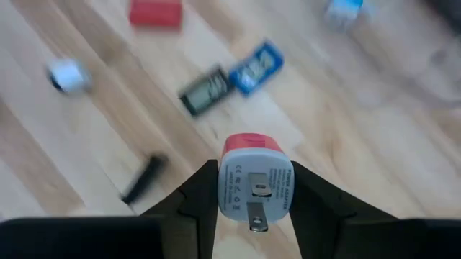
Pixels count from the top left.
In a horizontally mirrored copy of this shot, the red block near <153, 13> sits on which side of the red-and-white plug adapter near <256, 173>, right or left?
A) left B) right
B
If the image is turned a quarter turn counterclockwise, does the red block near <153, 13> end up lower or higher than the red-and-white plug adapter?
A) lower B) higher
A
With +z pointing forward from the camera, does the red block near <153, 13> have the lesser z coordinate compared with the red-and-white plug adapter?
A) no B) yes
A
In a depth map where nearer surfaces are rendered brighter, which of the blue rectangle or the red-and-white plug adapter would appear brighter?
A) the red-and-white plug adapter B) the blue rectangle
A
